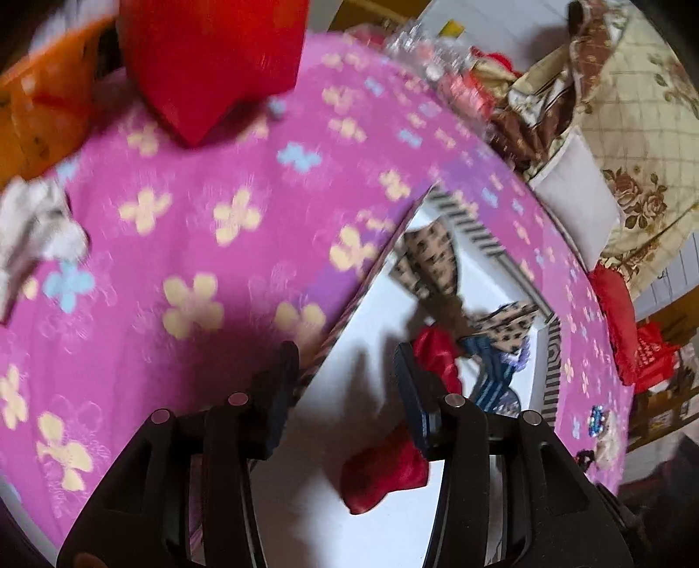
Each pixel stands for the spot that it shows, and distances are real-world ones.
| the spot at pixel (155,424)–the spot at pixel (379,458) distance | 4 in |
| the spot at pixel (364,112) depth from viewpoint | 12 in |
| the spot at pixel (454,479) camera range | 2 in |
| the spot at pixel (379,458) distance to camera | 5 in |
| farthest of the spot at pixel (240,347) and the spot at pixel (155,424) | the spot at pixel (240,347) |
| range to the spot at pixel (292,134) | 9 in |
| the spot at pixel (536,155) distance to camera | 23 in |
